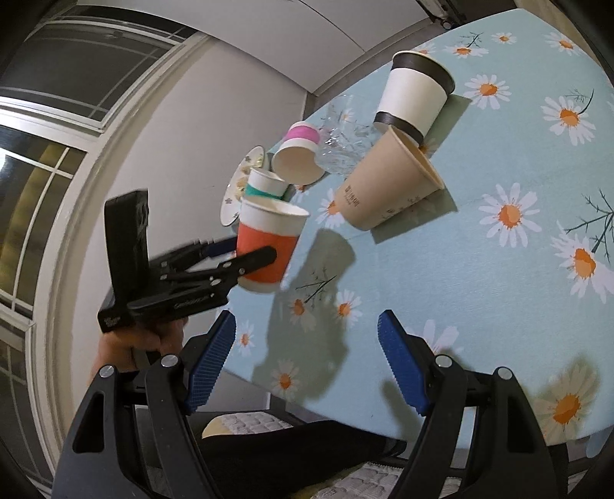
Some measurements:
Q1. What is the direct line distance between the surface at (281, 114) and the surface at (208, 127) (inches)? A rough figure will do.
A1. approx. 20 in

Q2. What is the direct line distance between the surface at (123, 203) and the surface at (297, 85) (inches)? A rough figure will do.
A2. approx. 66 in

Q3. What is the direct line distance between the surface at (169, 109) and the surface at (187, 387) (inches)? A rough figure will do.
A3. approx. 44 in

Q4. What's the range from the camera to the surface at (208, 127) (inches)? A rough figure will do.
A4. approx. 34 in

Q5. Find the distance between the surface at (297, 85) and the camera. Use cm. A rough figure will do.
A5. approx. 135 cm

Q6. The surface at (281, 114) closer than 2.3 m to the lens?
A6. yes

